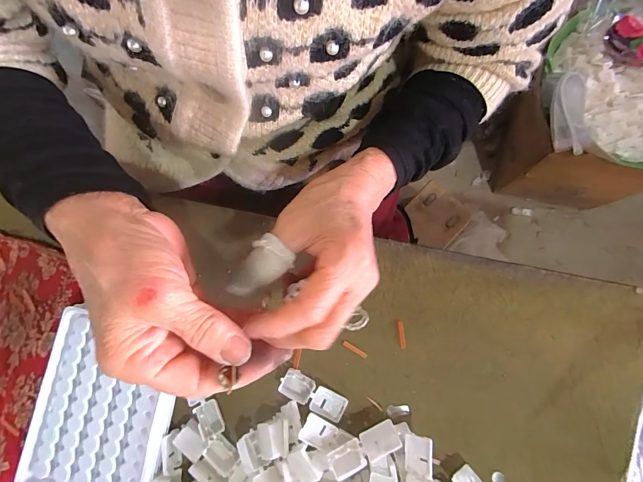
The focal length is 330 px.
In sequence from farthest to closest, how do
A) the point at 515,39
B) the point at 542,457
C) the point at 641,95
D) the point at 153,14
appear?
the point at 641,95
the point at 542,457
the point at 515,39
the point at 153,14

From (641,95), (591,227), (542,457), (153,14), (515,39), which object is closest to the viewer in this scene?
(153,14)

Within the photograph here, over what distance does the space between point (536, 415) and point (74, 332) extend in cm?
37.1

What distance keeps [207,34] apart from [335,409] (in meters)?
0.276

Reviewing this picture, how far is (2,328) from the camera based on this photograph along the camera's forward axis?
0.951ft

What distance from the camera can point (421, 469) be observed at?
0.842 ft

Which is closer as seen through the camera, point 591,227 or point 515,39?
point 515,39

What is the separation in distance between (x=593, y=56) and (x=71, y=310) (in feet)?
3.037

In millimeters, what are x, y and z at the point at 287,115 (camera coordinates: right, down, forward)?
(-26, -97, 251)

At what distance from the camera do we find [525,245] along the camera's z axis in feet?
3.223

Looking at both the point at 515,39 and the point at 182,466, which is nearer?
the point at 515,39

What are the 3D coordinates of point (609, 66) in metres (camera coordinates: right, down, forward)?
(0.561, -0.342, 0.637)

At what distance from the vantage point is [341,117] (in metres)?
0.316

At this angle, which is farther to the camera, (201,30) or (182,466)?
(182,466)

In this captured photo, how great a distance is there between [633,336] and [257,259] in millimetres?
311

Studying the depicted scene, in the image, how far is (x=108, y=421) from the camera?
0.836 feet

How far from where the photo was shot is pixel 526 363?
0.279 metres

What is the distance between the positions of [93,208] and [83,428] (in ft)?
0.590

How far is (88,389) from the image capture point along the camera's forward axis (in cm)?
25.8

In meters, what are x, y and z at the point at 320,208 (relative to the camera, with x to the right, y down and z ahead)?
(-0.001, -0.021, 0.208)

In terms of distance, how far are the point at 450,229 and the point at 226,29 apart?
0.691 metres

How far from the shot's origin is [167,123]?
0.820 ft

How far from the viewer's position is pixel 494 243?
888mm
